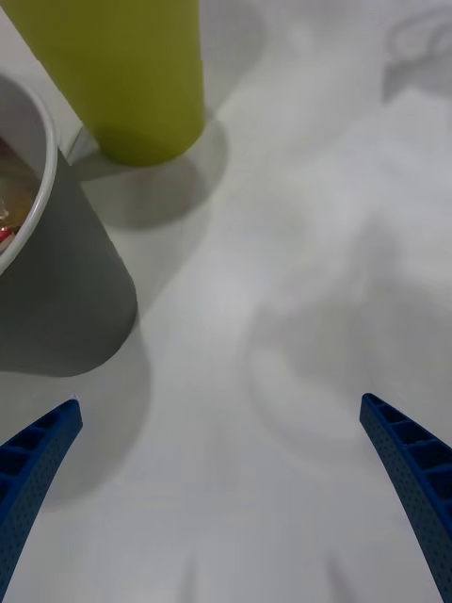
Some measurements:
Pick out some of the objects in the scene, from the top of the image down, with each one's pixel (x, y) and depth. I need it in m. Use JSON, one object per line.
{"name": "yellow-green cup", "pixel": [131, 71], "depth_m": 0.354}
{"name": "gray cup", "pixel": [68, 299], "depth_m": 0.272}

